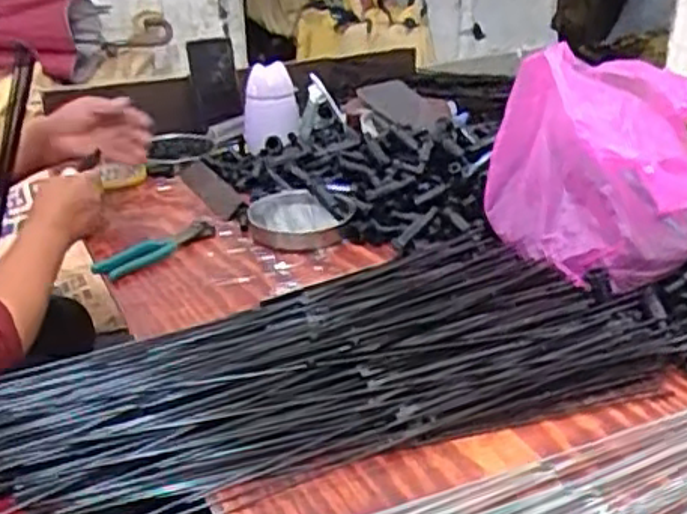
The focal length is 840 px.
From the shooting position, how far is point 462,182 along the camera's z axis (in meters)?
1.013

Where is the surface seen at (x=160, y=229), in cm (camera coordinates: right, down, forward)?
(-23.4, -3.5, 107.5)

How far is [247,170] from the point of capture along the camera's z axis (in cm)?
118.1

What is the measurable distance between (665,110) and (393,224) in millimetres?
320

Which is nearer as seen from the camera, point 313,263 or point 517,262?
point 517,262

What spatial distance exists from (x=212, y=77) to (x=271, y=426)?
81.5 centimetres

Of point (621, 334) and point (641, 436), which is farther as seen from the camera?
point (621, 334)

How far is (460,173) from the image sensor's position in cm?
102.2

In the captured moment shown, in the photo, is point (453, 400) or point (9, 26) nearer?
point (453, 400)

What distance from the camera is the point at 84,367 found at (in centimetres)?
73.9

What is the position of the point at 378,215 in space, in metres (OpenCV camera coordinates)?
(0.042, -0.050, 1.034)

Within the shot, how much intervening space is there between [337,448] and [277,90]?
69.5 cm

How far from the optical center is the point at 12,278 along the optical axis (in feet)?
3.411

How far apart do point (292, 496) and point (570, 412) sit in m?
0.244

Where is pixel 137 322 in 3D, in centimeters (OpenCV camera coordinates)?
(-21.5, 6.8, 87.5)

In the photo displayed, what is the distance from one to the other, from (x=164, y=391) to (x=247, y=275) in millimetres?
294

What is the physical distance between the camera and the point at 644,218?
2.589ft

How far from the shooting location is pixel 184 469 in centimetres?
62.5

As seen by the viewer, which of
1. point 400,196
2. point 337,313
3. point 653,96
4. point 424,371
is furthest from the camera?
point 400,196

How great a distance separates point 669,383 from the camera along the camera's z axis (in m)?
0.718

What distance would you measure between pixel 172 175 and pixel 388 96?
1.125 feet

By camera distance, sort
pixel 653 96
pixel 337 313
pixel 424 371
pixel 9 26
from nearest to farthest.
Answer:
pixel 424 371 < pixel 337 313 < pixel 653 96 < pixel 9 26

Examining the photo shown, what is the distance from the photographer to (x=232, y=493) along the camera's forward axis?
617 mm
